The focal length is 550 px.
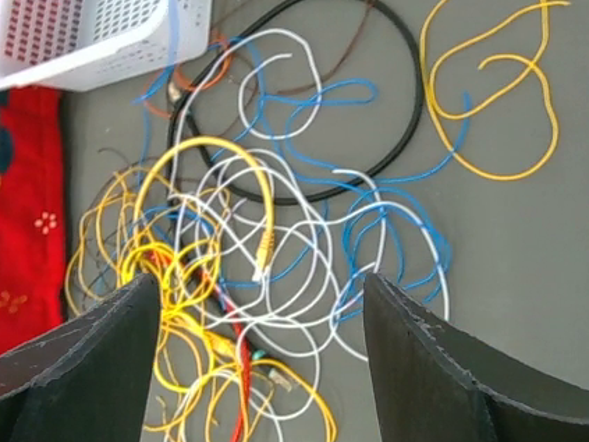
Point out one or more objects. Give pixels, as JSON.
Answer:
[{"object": "cables", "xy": [261, 276]}]

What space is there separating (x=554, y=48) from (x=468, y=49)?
0.203ft

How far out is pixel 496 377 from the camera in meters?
0.082

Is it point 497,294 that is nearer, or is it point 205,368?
point 497,294

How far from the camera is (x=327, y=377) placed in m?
0.426

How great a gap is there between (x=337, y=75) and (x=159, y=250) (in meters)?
0.224

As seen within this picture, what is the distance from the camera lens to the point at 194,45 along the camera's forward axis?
1.758 feet

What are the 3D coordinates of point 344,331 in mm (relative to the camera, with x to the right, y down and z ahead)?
(39, 85, 428)

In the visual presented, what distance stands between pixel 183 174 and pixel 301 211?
0.143 meters

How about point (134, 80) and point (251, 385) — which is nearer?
point (251, 385)

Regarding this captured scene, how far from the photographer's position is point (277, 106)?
0.504 meters

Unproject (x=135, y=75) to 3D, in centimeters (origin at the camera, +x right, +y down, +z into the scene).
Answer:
(-18.0, -16.4, 60.7)

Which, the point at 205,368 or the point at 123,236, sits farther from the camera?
the point at 123,236

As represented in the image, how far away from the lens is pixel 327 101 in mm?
480

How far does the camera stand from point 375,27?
0.474m

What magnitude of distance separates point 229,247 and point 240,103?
138mm

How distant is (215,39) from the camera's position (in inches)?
21.94

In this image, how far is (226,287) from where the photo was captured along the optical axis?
1.586 feet
